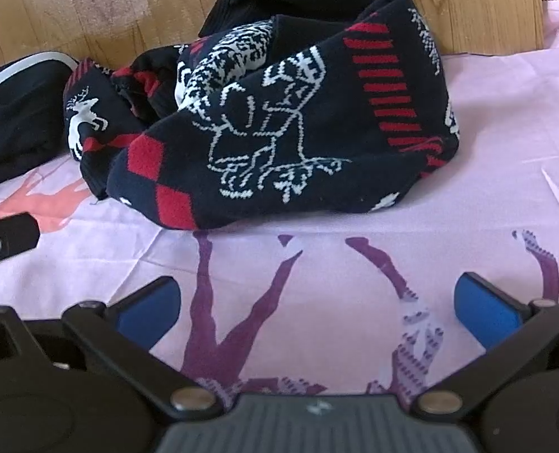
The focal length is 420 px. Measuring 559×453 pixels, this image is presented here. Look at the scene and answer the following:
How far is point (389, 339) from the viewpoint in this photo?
153mm

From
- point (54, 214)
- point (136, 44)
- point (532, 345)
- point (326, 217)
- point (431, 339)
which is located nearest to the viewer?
point (532, 345)

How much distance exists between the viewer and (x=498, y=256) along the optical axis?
0.166 meters

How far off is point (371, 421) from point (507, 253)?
5.52 inches

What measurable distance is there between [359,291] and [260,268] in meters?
0.051

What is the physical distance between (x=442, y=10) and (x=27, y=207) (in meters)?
0.424

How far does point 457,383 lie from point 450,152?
18.4 centimetres

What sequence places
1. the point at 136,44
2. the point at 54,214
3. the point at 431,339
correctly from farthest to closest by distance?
the point at 136,44 > the point at 54,214 > the point at 431,339

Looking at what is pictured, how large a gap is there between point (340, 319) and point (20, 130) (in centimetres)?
37.8

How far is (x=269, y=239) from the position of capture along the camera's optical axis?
21.4cm

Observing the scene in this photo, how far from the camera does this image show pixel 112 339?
0.080 m

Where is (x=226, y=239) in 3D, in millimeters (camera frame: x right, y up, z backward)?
(-28, -7, -222)

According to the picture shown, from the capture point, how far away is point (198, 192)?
0.722 ft

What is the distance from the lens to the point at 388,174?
201mm

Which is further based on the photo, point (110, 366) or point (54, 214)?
point (54, 214)

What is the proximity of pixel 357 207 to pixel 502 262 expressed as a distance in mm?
76

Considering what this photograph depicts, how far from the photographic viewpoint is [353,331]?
16.0 cm

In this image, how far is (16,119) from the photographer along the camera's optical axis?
37.2 centimetres

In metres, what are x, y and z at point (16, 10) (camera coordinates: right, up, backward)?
(-0.391, 0.294, -0.457)

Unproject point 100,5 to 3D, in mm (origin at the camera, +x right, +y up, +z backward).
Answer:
(-221, 255, -417)

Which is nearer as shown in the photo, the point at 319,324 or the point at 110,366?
the point at 110,366

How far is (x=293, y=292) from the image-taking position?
0.184 m

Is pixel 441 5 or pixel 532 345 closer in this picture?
pixel 532 345
